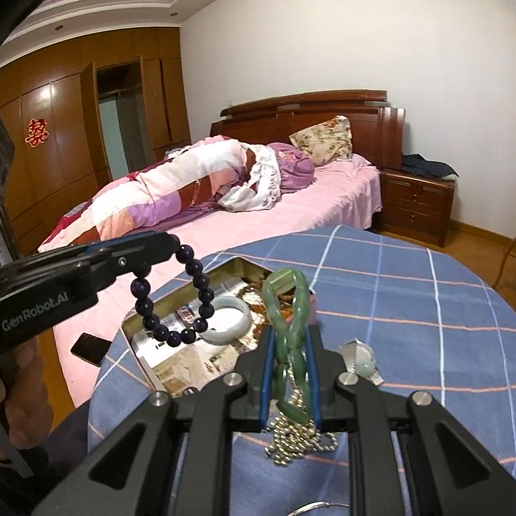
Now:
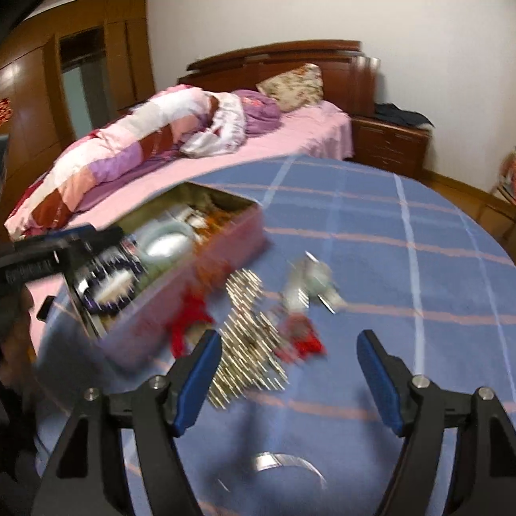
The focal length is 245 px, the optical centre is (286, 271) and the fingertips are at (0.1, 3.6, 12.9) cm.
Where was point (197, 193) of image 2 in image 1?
[250, 269]
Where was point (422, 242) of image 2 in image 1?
[451, 320]
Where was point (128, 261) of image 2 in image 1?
[186, 330]
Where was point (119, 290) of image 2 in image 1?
[178, 359]
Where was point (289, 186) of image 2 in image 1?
[333, 265]
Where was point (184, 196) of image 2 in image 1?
[237, 269]
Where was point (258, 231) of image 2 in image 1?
[312, 315]
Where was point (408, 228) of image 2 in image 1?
[438, 307]
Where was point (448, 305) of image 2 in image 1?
[468, 378]
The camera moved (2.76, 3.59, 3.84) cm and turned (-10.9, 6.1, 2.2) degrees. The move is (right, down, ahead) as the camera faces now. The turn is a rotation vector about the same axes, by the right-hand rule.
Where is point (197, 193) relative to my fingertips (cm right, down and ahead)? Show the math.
Same point in image 1: (250, 269)
Lens distortion: too large to triangulate
Depth: about 28.7 cm
Right of the camera: about -11.3 cm
Down from the camera: about -9.9 cm
From the fingertips = (right, down, depth) - fingertips = (-11.3, -9.9, 28.7) - (0.1, 3.6, 12.9) = (-11.4, -13.5, 15.8) cm
Between the fingers? no
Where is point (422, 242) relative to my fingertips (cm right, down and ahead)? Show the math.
Same point in image 1: (451, 320)
Lens distortion: too large to triangulate
Depth: about 24.0 cm
Right of the camera: about 15.2 cm
Down from the camera: about -3.2 cm
From the fingertips = (right, down, depth) - fingertips = (15.2, -3.2, 24.0) - (0.1, 3.6, 12.9) = (15.1, -6.8, 11.1) cm
Between the fingers? no
